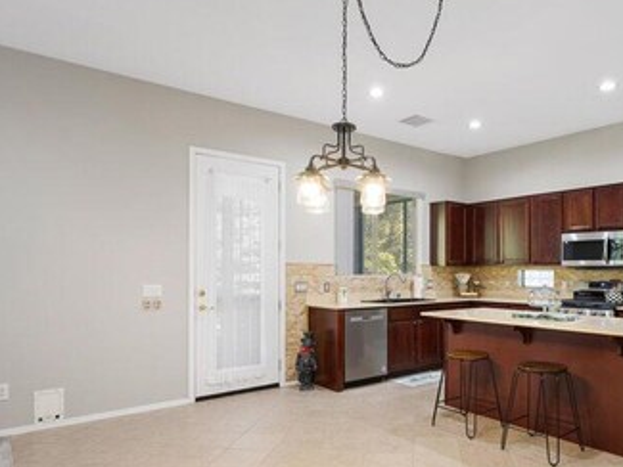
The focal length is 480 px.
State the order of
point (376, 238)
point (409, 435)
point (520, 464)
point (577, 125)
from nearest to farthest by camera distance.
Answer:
point (520, 464)
point (409, 435)
point (577, 125)
point (376, 238)

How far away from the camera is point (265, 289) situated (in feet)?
17.6

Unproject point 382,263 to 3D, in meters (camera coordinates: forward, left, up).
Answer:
(6.95, -1.07, -0.44)

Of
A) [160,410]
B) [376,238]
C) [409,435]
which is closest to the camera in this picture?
[409,435]

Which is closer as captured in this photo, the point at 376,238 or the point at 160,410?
the point at 160,410

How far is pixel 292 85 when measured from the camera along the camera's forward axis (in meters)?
4.73

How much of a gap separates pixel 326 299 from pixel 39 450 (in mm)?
3032

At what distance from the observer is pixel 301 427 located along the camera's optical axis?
3960 mm

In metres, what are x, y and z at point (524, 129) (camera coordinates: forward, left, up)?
(5.71, -2.65, 1.29)

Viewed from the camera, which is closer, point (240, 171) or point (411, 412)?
point (411, 412)

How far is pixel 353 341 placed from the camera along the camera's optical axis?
5.25 m

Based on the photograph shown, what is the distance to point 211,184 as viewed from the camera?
5.13 metres

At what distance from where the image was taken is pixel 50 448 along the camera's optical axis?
12.4 feet

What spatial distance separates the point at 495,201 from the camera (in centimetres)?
658

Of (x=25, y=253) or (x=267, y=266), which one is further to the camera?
(x=267, y=266)

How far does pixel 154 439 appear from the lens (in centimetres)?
387

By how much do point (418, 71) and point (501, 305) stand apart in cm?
324

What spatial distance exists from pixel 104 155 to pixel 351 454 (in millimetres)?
3269

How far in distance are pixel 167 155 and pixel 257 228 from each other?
1.12 metres

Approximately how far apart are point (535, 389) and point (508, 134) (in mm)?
3572

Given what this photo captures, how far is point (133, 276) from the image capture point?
15.3 ft

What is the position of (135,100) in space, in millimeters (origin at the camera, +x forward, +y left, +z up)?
(4802, 1521, 1177)

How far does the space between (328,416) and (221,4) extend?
3.30m
